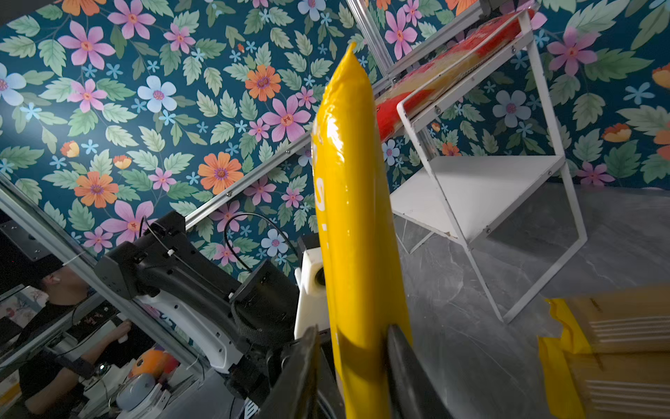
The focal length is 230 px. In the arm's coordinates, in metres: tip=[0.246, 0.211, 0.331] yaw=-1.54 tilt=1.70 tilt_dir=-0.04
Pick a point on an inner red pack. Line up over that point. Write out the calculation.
Inner red pack: at (468, 54)
Spot straight below the gripper: (348, 336)
Error right in the picture ≈ 0.202 m
Error up in the picture ≈ 0.252 m
Picture right, in the arm's axes = (cos(yaw), sin(yaw)) = (cos(-1.54), sin(-1.54)) = (0.031, -1.000)
Picture up, in the arm's axes = (-sin(yaw), cos(yaw)) = (1.000, 0.031)
Move = error right · picture right + error up · picture up = 0.202 · (0.031, -1.000) + 0.252 · (1.000, 0.031) = (0.258, -0.194) m
New position = tip + move = (0.246, 0.211) + (0.258, -0.194) = (0.504, 0.017) m
Distance to move = √(0.258² + (-0.194)²) = 0.323 m
Lined up already (within 0.02 m)? 0.323 ≥ 0.02, so no
